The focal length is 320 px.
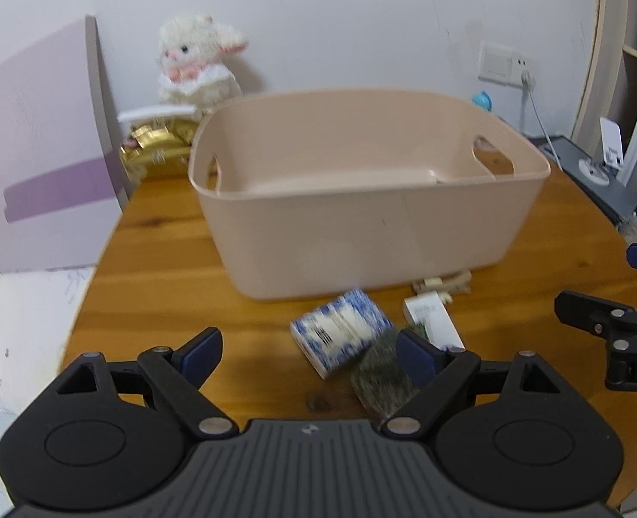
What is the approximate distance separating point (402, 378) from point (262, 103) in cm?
30.0

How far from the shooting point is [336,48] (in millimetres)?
519

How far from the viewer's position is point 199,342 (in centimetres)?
12.1

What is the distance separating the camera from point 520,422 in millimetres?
54

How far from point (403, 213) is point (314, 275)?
82mm

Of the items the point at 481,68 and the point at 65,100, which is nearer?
the point at 65,100

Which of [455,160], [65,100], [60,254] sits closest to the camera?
[455,160]

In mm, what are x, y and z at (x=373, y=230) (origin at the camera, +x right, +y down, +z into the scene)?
(36, -19, 209)

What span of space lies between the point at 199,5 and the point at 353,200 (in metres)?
0.536

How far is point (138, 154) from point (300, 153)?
0.794 ft

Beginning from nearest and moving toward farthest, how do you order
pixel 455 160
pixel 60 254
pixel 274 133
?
pixel 274 133, pixel 455 160, pixel 60 254

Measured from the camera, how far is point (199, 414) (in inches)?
2.50

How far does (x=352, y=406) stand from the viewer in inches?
8.24

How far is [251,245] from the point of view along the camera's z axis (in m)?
0.209

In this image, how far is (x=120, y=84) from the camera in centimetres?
48.9

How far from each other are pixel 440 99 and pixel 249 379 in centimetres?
36.8

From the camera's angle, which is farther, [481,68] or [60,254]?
[60,254]

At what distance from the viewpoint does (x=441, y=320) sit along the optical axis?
23.9 centimetres

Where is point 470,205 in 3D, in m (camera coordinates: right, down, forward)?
(0.107, -0.037, 0.206)

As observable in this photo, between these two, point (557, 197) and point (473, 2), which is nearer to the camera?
point (557, 197)

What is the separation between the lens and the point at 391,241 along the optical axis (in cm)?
22.1

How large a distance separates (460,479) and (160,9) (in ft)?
2.261

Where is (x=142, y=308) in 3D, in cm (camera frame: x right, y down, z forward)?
(-16.5, 4.7, 26.8)
